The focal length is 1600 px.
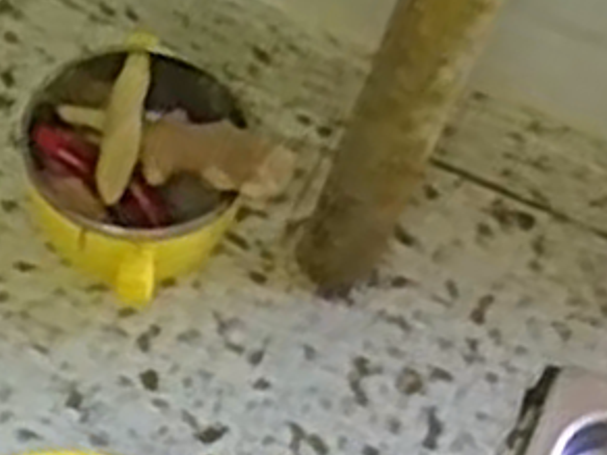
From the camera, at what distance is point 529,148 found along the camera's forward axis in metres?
0.715

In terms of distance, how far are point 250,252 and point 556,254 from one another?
13.6 centimetres

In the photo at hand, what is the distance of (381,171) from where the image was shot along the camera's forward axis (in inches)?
24.45

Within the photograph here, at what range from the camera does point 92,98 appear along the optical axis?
0.692 meters

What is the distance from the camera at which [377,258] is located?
0.699 meters

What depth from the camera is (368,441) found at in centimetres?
66.3

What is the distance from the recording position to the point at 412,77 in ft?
1.881

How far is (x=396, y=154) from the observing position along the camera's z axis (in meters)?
0.608

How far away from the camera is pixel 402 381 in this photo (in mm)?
680

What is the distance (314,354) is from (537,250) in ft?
0.386

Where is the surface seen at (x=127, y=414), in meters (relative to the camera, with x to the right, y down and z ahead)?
(-0.072, 0.077, 0.652)

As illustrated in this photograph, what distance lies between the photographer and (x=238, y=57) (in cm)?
73.5

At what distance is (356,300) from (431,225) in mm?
52

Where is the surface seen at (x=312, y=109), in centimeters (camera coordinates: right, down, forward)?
(0.4, -5.4, 73.4)

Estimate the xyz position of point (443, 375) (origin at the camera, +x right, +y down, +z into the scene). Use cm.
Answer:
(5.9, 6.2, 68.6)

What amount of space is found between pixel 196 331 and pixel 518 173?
16.2 centimetres

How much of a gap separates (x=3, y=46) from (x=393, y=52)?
0.241 meters
